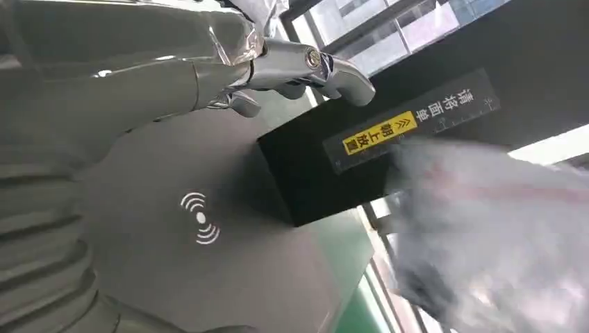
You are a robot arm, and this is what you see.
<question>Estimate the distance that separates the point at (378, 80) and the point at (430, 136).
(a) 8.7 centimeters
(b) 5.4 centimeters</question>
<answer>a</answer>
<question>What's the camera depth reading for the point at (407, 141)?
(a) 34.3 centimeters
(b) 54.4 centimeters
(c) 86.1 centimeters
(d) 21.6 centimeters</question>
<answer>a</answer>
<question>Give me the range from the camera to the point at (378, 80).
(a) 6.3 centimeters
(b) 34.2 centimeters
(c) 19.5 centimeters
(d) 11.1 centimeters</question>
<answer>b</answer>
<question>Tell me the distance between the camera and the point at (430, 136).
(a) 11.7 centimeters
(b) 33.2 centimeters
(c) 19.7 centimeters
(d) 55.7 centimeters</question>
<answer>b</answer>
